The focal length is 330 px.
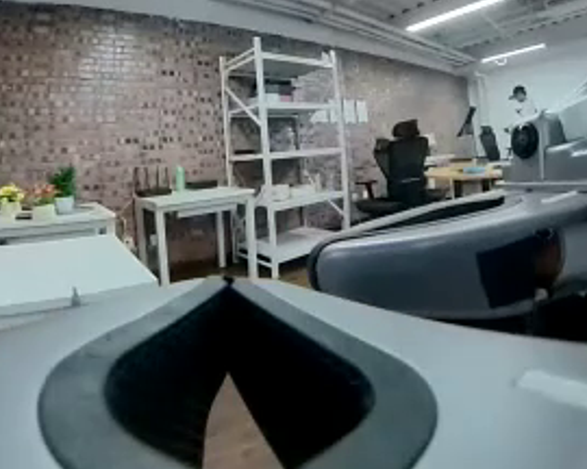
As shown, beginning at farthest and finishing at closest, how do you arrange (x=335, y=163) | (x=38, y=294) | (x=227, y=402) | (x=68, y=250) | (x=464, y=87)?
(x=464, y=87) → (x=335, y=163) → (x=227, y=402) → (x=68, y=250) → (x=38, y=294)

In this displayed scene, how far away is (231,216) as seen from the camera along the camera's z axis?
299.7 cm

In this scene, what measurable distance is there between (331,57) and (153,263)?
2.490m

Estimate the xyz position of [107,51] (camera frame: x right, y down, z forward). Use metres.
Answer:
(-1.430, -1.370, 1.983)

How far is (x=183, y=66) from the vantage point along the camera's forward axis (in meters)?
2.434

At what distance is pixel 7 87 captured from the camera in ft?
5.192

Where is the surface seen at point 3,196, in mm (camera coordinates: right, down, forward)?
(-1557, -101, 1376)

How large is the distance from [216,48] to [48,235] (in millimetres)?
2195

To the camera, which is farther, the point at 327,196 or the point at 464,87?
the point at 464,87

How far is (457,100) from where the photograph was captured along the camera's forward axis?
609.8cm

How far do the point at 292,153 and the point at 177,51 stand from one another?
134.7 cm

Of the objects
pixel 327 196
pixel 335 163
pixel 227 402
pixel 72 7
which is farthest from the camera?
pixel 335 163

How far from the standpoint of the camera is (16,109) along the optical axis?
1.665m

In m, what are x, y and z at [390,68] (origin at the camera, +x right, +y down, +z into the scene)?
(1.535, -2.366, 4.466)

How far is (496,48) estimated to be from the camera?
505.4 cm

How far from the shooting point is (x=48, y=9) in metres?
1.598

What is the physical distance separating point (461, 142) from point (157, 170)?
6.043 meters

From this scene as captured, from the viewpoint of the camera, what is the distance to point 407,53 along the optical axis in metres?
4.781

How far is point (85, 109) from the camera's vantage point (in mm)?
1995

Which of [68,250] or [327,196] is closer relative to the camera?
[68,250]

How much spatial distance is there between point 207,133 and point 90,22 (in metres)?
1.384

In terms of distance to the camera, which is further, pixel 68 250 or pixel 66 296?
pixel 68 250

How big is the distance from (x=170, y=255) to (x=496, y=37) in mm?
6333
